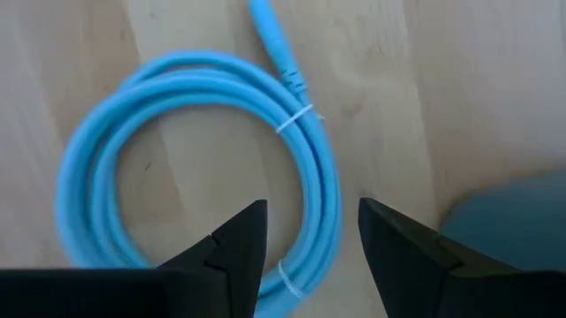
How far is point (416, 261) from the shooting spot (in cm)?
6.7

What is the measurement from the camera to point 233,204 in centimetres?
15.2

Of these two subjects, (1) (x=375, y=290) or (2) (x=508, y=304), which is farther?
(1) (x=375, y=290)

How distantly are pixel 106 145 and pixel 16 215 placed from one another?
6.3 cm

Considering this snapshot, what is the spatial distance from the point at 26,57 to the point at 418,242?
181 mm

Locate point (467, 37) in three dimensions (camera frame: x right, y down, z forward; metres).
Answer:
(0.103, -0.070, 0.160)

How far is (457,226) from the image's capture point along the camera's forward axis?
16.0 cm

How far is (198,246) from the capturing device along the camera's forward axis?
6.8 centimetres

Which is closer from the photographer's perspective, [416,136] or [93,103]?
[93,103]

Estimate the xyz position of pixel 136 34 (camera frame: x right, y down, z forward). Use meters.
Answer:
(-0.072, -0.062, 0.139)

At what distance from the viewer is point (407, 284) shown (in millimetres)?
72

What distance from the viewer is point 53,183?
141mm

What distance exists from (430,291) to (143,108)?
0.129 metres

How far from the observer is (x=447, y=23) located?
15.8 centimetres

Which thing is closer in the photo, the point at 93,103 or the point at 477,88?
the point at 93,103

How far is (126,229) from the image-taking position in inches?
5.77
